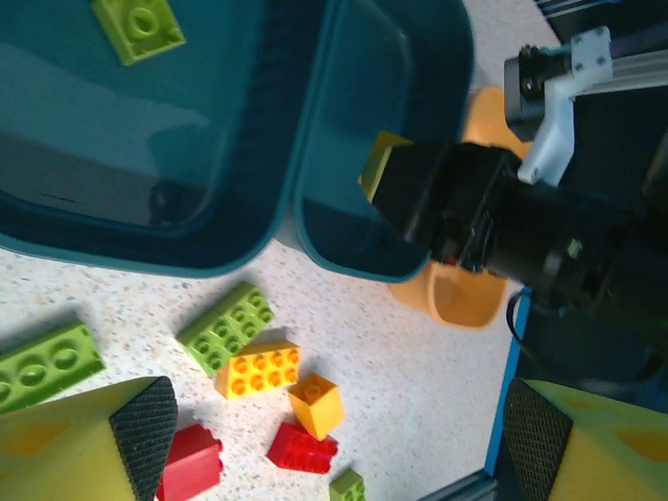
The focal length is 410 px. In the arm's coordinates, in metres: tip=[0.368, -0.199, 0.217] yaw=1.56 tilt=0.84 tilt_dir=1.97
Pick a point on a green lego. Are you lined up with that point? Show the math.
Green lego: at (139, 26)
Where the gripper would land, going straight down: (93, 266)
Error right in the picture ≈ 0.028 m
Error up in the picture ≈ 0.131 m
Picture right, in the arm's axes = (cos(yaw), sin(yaw)) = (cos(1.56), sin(1.56)) = (0.011, 1.000)
Picture up, in the arm's axes = (-sin(yaw), cos(yaw)) = (-1.000, 0.011)
Move = error right * picture right + error up * picture up = 0.028 * (0.011, 1.000) + 0.131 * (-1.000, 0.011) = (-0.131, 0.029) m
New position = tip + move = (0.368, -0.199) + (-0.131, 0.029) = (0.237, -0.170) m
Distance to move = sqrt((-0.131)^2 + 0.029^2) = 0.134 m
Lined up (within 0.02 m)? 0.134 >= 0.02, so no
